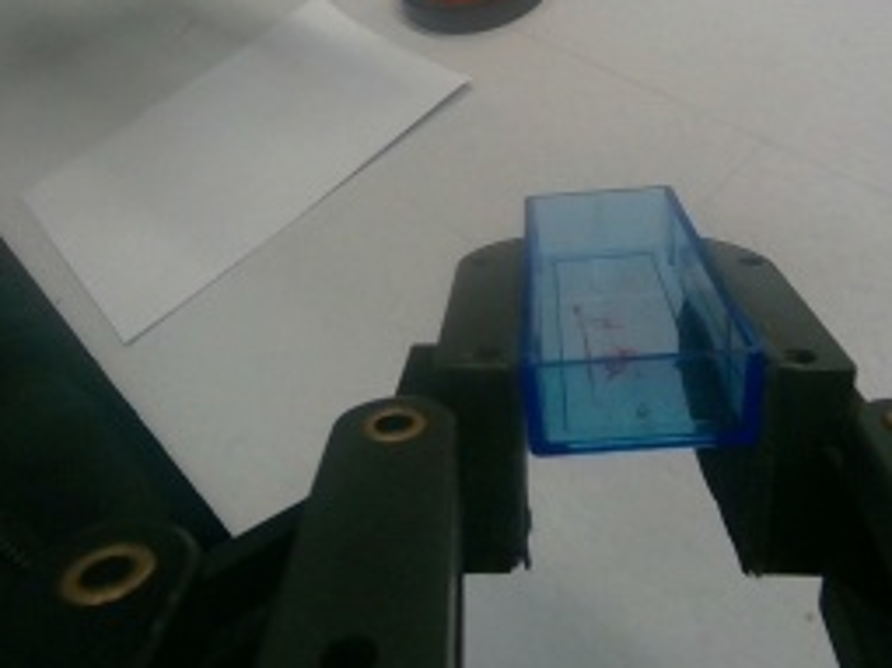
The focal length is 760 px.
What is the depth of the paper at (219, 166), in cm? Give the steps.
Physical size ≈ 14.9 cm
Edge pixels: (74, 270), (390, 44)
Apparent size = √((390 - 74)² + (270 - 44)²) = 388 px
Depth = focal length · physical size / apparent size = 760 · 14.9 / 388 = 29.2 cm
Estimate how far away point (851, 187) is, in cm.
23.8
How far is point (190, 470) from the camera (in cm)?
21.3
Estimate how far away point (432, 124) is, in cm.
28.7
